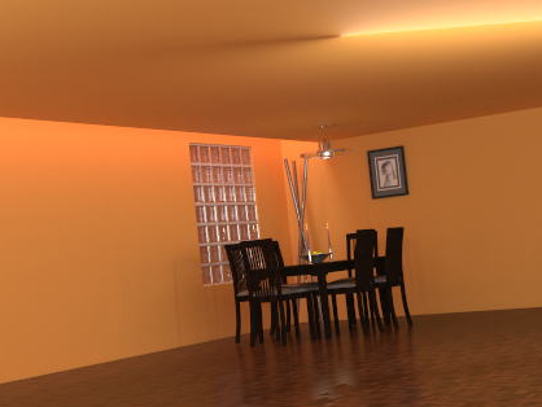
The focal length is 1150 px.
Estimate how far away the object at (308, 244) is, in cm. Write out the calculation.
Edge pixels: (305, 224), (309, 264)
Real size ≈ 31.2 cm
Apparent size = √((309 − 305)² + (264 − 224)²) = 40 px
Depth = focal length × real size ÷ apparent size = 1150 × 31.2 ÷ 40 = 897.0 cm
